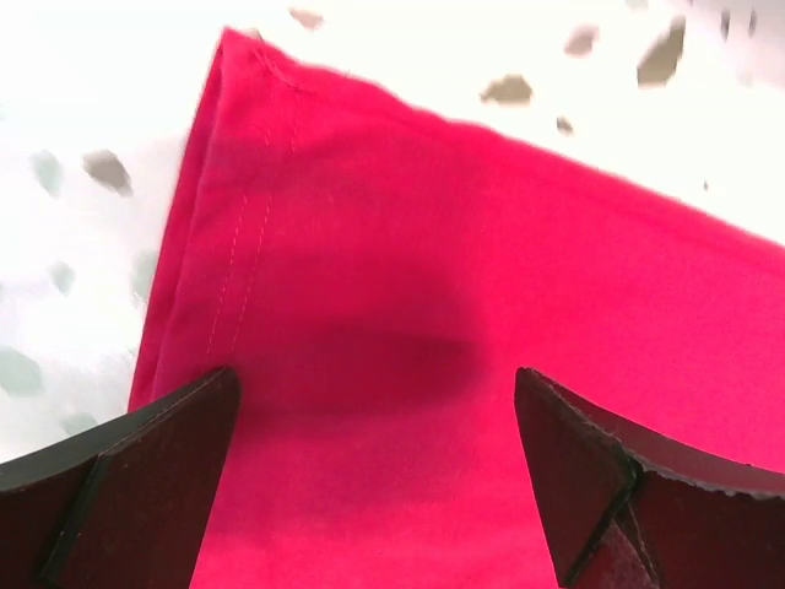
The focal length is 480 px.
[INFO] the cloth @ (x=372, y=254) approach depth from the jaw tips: 0.031 meters
